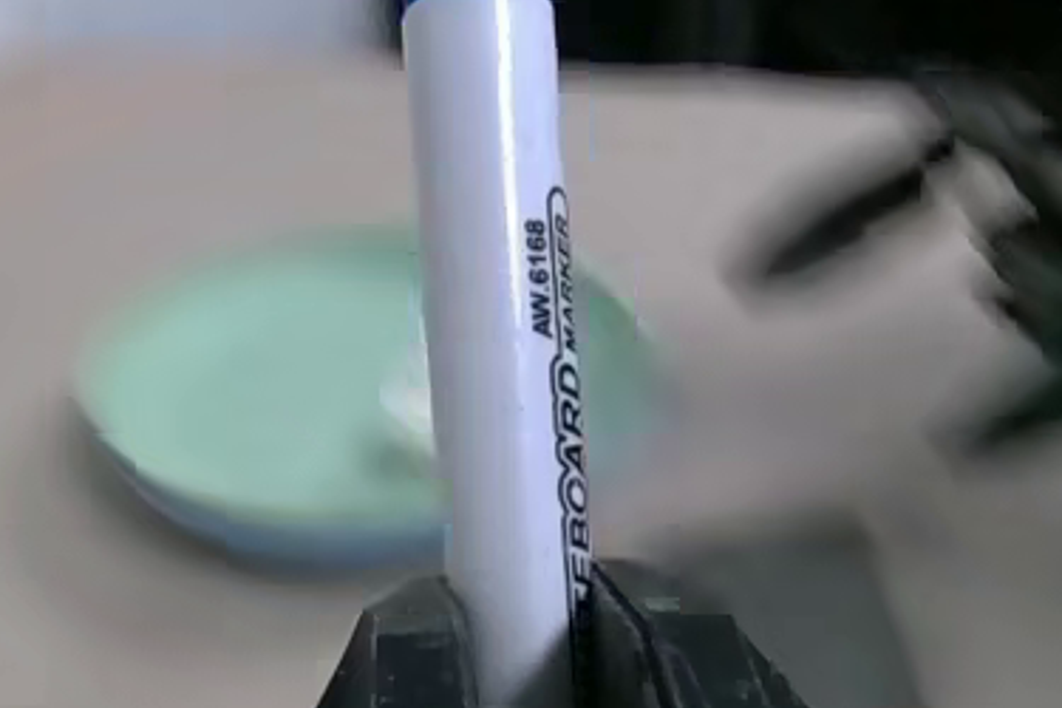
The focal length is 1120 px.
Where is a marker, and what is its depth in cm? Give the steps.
Position in the image: (480, 52)
Edges: (450, 521), (583, 511)
Span in the image = √((583 - 450)² + (521 - 511)²) = 133 px
True span ≈ 1.2 cm
Depth = focal length × true span / span in the image = 1120 × 1.2 / 133 = 10.1 cm
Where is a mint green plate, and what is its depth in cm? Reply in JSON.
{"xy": [233, 392], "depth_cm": 41.1}
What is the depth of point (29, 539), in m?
0.365
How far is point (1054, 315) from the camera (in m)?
0.276
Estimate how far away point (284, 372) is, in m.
0.420
